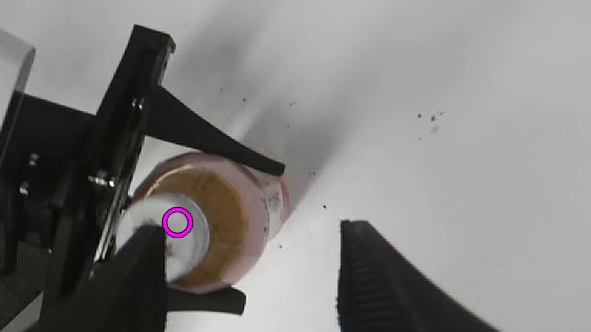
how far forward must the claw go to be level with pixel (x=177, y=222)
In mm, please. 49 millimetres
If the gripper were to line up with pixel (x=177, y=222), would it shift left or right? left
